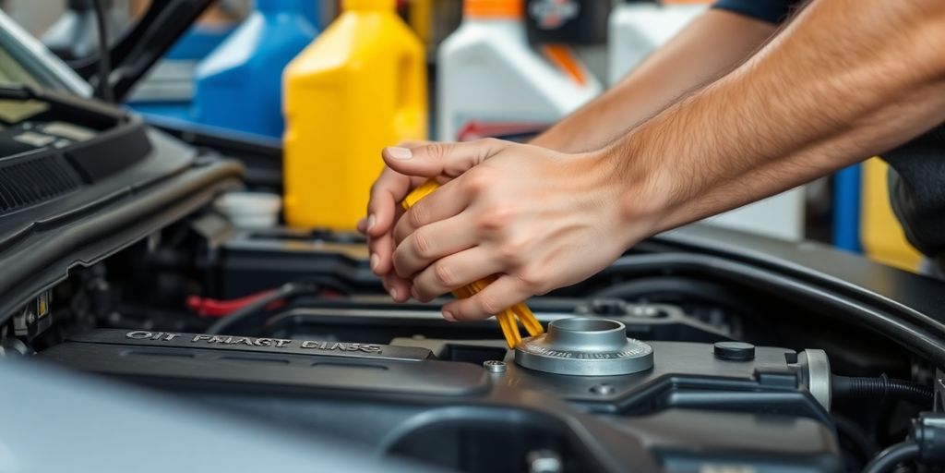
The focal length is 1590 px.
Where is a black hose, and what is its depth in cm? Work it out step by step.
Pixel: (270, 299)
Edges: (206, 331), (340, 284)
Apparent size = sqrt((340 - 206)^2 + (331 - 284)^2) = 142 px
Physical size: about 9.6 cm
Depth = focal length * physical size / apparent size = 1590 * 9.6 / 142 = 107.5 cm
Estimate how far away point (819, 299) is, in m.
0.971
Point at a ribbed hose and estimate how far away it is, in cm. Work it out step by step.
Pixel: (880, 389)
Edges: (831, 384), (932, 394)
Apparent size = sqrt((932 - 831)^2 + (394 - 384)^2) = 101 px
Physical size: about 5.5 cm
Depth = focal length * physical size / apparent size = 1590 * 5.5 / 101 = 86.6 cm
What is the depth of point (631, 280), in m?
1.139
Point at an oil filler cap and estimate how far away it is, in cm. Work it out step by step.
Pixel: (585, 349)
Edges: (515, 347), (652, 351)
Apparent size = sqrt((652 - 515)^2 + (351 - 347)^2) = 137 px
Physical size: about 7.1 cm
Depth = focal length * physical size / apparent size = 1590 * 7.1 / 137 = 82.4 cm
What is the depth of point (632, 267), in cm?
112.3
